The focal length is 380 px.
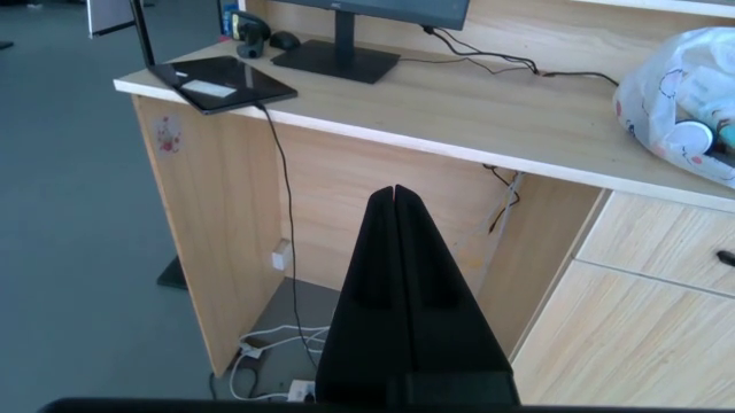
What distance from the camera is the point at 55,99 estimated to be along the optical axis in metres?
2.400

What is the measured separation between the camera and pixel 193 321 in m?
1.380

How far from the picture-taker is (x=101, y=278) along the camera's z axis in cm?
149.3

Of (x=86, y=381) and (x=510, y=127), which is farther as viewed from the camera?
(x=86, y=381)

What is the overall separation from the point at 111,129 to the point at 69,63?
105.8cm

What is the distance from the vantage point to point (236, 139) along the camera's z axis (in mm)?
967

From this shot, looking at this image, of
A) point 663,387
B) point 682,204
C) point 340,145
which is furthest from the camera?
point 340,145

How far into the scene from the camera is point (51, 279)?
4.828 feet

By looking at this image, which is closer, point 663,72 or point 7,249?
point 663,72

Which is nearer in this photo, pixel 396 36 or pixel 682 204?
pixel 682 204

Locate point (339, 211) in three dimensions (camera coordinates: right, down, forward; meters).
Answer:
(-0.125, -0.030, 1.283)

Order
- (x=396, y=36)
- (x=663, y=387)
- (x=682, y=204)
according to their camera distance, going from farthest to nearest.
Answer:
(x=396, y=36), (x=663, y=387), (x=682, y=204)

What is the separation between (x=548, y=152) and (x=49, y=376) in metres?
1.584

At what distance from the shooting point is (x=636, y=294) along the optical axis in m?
0.619

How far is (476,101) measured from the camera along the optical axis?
0.688 meters

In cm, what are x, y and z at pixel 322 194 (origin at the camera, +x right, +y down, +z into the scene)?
(-18.0, -8.6, 125.4)

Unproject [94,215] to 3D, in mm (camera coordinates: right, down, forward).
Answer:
(-1308, -31, 1732)

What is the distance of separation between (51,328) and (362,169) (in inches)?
49.09

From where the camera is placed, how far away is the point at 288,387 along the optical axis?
1.230 meters

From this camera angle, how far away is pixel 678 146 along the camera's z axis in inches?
20.33

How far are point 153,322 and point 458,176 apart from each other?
46.95 inches

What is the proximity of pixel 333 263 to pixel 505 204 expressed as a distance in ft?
2.189

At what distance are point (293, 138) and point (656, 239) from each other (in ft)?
3.039
